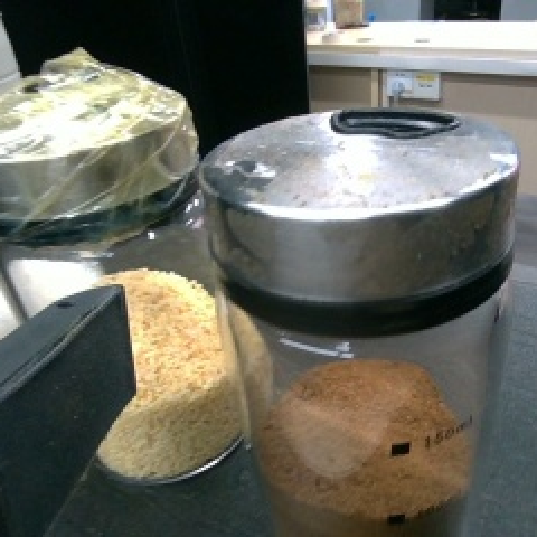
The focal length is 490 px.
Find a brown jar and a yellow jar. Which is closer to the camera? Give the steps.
Brown jar: at (361, 224), depth ≈ 6.4 cm
Yellow jar: at (166, 370), depth ≈ 13.3 cm
Depths: 6.4 < 13.3
Closer to the camera: brown jar
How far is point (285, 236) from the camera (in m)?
0.07
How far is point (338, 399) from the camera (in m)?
0.08
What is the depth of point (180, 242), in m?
0.12
